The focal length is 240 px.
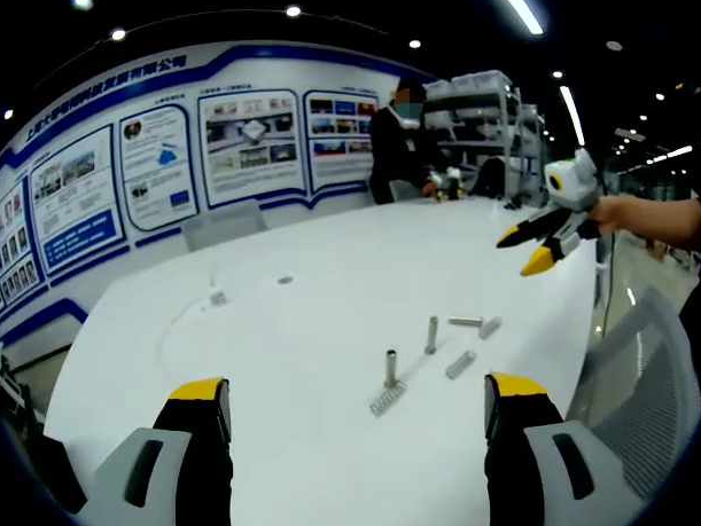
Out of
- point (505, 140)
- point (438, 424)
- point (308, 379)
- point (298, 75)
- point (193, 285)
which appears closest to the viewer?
point (438, 424)

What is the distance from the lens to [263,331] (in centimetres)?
39.5

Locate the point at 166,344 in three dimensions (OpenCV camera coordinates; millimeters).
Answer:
(-358, 156, 354)

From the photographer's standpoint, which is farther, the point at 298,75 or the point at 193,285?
the point at 298,75

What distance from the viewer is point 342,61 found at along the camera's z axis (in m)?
2.012

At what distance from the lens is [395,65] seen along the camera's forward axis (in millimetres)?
2360

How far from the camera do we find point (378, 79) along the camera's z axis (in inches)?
91.11

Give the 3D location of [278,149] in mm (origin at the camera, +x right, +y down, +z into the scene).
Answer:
(-675, -1062, 2028)

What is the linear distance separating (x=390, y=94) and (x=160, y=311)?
3.145 m

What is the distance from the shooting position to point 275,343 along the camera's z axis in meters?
0.365

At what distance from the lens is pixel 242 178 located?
6.343 ft

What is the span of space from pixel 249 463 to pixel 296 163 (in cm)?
236.1

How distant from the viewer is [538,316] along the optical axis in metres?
0.342

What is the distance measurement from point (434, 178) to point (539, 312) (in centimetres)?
125.5

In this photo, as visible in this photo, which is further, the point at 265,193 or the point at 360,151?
the point at 360,151

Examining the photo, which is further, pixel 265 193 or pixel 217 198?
pixel 265 193

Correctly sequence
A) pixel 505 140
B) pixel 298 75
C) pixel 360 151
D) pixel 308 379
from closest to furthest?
1. pixel 308 379
2. pixel 505 140
3. pixel 298 75
4. pixel 360 151

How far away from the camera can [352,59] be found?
2060mm

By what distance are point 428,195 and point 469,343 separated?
135.7 centimetres

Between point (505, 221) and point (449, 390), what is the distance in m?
0.978

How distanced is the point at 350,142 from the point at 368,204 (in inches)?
30.00

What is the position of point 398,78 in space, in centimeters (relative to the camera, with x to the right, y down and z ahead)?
(61.8, -240.5, 244.9)

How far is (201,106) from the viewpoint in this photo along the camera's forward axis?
1478 millimetres
